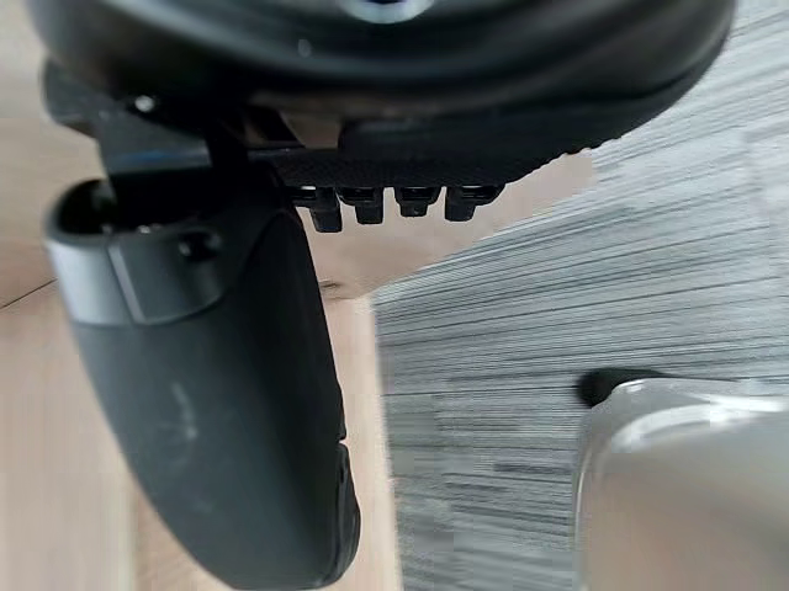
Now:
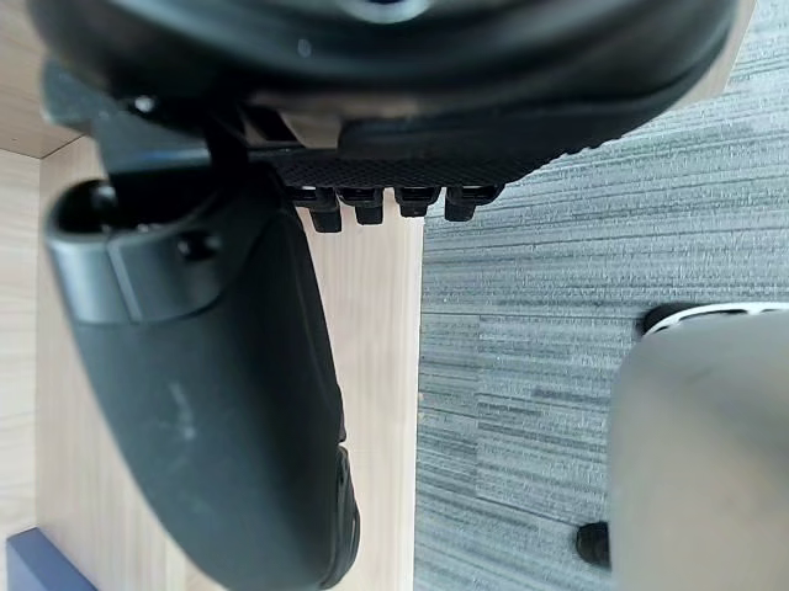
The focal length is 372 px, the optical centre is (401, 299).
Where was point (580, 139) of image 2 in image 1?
on the gripper
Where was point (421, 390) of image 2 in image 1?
[390, 476]
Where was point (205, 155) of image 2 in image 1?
on the gripper
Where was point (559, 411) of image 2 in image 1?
[522, 485]
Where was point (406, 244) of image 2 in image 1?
[358, 332]
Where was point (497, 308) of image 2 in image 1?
[448, 385]
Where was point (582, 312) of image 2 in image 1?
[525, 383]
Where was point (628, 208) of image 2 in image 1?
[551, 283]
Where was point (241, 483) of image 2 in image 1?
on the gripper
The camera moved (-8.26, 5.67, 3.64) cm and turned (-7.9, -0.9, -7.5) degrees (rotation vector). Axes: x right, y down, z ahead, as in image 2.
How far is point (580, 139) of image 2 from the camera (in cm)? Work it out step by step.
Same point in image 1: it moves with the camera, so can't triangulate
Estimated depth ≈ 7.3 cm
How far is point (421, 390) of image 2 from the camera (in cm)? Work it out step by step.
Same point in image 1: (390, 476)
Lens distortion: small
Corrected for the turn = (390, 476) rotated by (7.9, 0.9, 7.5) degrees = (378, 414)
Parallax in x = 378 − 421 = -43 px
Pixels from centre = 378 − 401 = -23 px
Depth = (focal length × move right − pixels from centre × move ahead) ÷ parallax = (372 × (-8.26) − (-23) × 3.64) ÷ (-43) = (-3072.72 − (-83.72)) ÷ (-43) = -2989 ÷ (-43) = 69.5 cm
